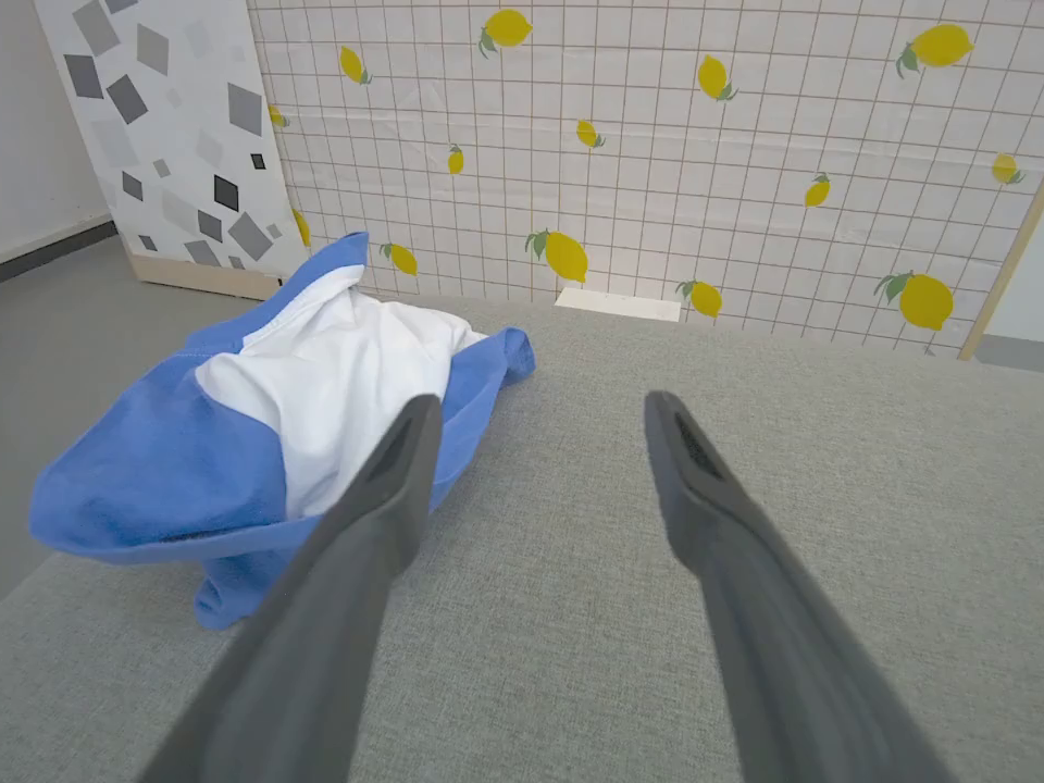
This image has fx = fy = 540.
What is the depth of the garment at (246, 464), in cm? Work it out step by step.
Real size ≈ 19.8 cm
Endpoints: (104, 559), (463, 322)
Size in pixels = √((463 − 104)² + (559 − 322)²) = 430 px
Distance = focal length × real size ÷ size in pixels = 540 × 19.8 ÷ 430 = 24.9 cm
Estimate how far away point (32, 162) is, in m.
1.429
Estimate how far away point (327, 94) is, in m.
0.959
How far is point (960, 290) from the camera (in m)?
0.823
